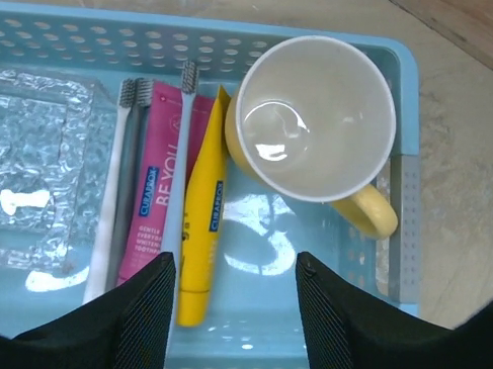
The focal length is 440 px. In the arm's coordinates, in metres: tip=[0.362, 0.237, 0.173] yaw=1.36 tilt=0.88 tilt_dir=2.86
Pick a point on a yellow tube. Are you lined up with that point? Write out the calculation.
Yellow tube: at (203, 201)
Where the gripper would land if lowered straight down: (218, 237)
Gap right in the picture ≈ -0.010 m
Gap up in the picture ≈ 0.021 m
Picture right, in the arm's axes = (cos(yaw), sin(yaw)) = (cos(1.36), sin(1.36)) = (0.209, 0.978)
Picture up, in the arm's axes = (-sin(yaw), cos(yaw)) = (-0.978, 0.209)
Move = gap right × picture right + gap up × picture up = -0.010 × (0.209, 0.978) + 0.021 × (-0.978, 0.209) = (-0.023, -0.005) m
Goal = tip + move = (0.362, 0.237) + (-0.023, -0.005) = (0.339, 0.232) m
Length of the move = √((-0.023)² + (-0.005)²) = 0.024 m
Lined up (within 0.02 m)? 0.024 ≥ 0.02, so no
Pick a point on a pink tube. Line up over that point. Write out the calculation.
Pink tube: at (164, 112)
Where the gripper would land if lowered straight down: (218, 237)
Gap right in the picture ≈ -0.035 m
Gap up in the picture ≈ 0.079 m
Picture right, in the arm's axes = (cos(yaw), sin(yaw)) = (cos(1.36), sin(1.36)) = (0.209, 0.978)
Picture up, in the arm's axes = (-sin(yaw), cos(yaw)) = (-0.978, 0.209)
Move = gap right × picture right + gap up × picture up = -0.035 × (0.209, 0.978) + 0.079 × (-0.978, 0.209) = (-0.085, -0.018) m
Goal = tip + move = (0.362, 0.237) + (-0.085, -0.018) = (0.277, 0.219) m
Length of the move = √((-0.085)² + (-0.018)²) = 0.087 m
Lined up before moving (within 0.02 m)? 0.087 ≥ 0.02, so no
